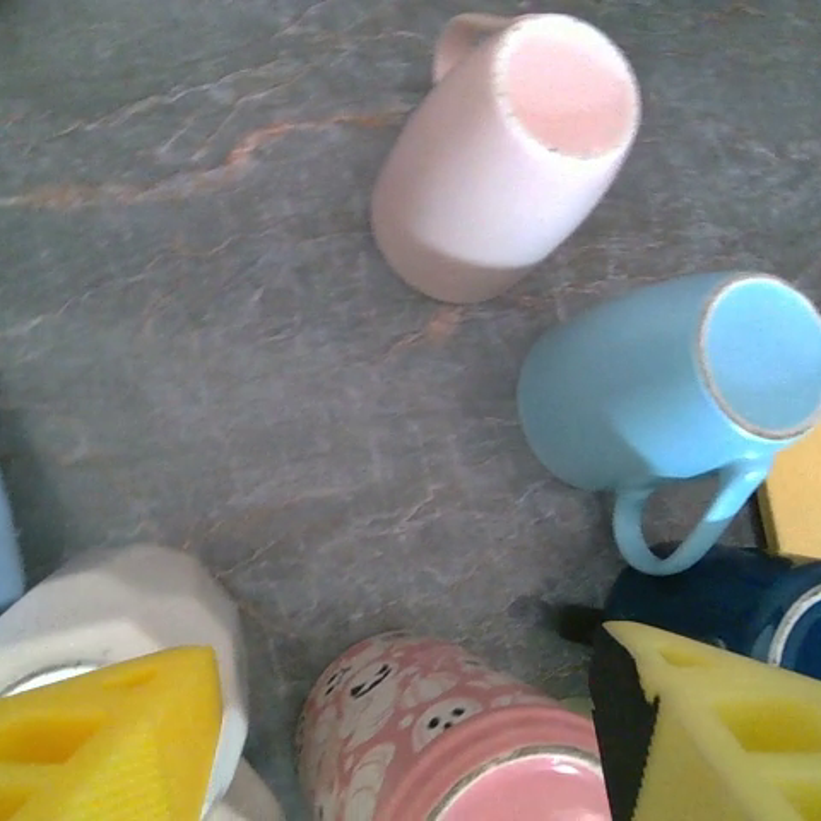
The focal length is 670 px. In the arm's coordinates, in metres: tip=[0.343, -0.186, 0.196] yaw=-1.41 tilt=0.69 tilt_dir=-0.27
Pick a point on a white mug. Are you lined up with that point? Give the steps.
White mug: pixel (113, 625)
Going straight down, the gripper lands at: (259, 572)
Offset right in the picture ≈ -0.045 m
Offset up in the picture ≈ -0.004 m
Picture right, in the arm's axes = (cos(yaw), sin(yaw)) = (cos(-1.41), sin(-1.41)) = (0.160, -0.987)
Picture up, in the arm's axes = (-sin(yaw), cos(yaw)) = (0.987, 0.160)
Move = offset right × picture right + offset up × picture up = -0.045 × (0.160, -0.987) + (-0.004) × (0.987, 0.160) = (-0.011, 0.044) m
New position = tip + move = (0.343, -0.186) + (-0.011, 0.044) = (0.332, -0.142) m
Distance to move = √((-0.011)² + 0.044²) = 0.045 m
Lined up (within 0.02 m)? 0.045 ≥ 0.02, so no
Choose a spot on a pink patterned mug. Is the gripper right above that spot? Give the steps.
Pink patterned mug: pixel (447, 736)
Going straight down, the gripper lands at: (259, 572)
Offset right in the picture ≈ 0.035 m
Offset up in the picture ≈ -0.034 m
Picture right, in the arm's axes = (cos(yaw), sin(yaw)) = (cos(-1.41), sin(-1.41)) = (0.160, -0.987)
Picture up, in the arm's axes = (-sin(yaw), cos(yaw)) = (0.987, 0.160)
Move = offset right × picture right + offset up × picture up = 0.035 × (0.160, -0.987) + (-0.034) × (0.987, 0.160) = (-0.028, -0.040) m
New position = tip + move = (0.343, -0.186) + (-0.028, -0.040) = (0.315, -0.226) m
Distance to move = √((-0.028)² + (-0.040)²) = 0.049 m
Lined up (within 0.02 m)? 0.049 ≥ 0.02, so no
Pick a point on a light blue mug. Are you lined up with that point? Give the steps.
Light blue mug: pixel (661, 402)
Going straight down, the gripper lands at: (259, 572)
Offset right in the picture ≈ 0.121 m
Offset up in the picture ≈ 0.057 m
Picture right, in the arm's axes = (cos(yaw), sin(yaw)) = (cos(-1.41), sin(-1.41)) = (0.160, -0.987)
Picture up, in the arm's axes = (-sin(yaw), cos(yaw)) = (0.987, 0.160)
Move = offset right × picture right + offset up × picture up = 0.121 × (0.160, -0.987) + 0.057 × (0.987, 0.160) = (0.076, -0.110) m
New position = tip + move = (0.343, -0.186) + (0.076, -0.110) = (0.419, -0.296) m
Distance to move = √(0.076² + (-0.110)²) = 0.134 m
Lined up (within 0.02 m)? 0.134 ≥ 0.02, so no
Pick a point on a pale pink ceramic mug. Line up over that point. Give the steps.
Pale pink ceramic mug: pixel (498, 163)
Going straight down, the gripper lands at: (259, 572)
Offset right in the picture ≈ 0.061 m
Offset up in the picture ≈ 0.132 m
Picture right, in the arm's axes = (cos(yaw), sin(yaw)) = (cos(-1.41), sin(-1.41)) = (0.160, -0.987)
Picture up, in the arm's axes = (-sin(yaw), cos(yaw)) = (0.987, 0.160)
Move = offset right × picture right + offset up × picture up = 0.061 × (0.160, -0.987) + 0.132 × (0.987, 0.160) = (0.140, -0.039) m
New position = tip + move = (0.343, -0.186) + (0.140, -0.039) = (0.483, -0.225) m
Distance to move = √(0.140² + (-0.039)²) = 0.145 m
Lined up before the move (within 0.02 m)? 0.145 ≥ 0.02, so no
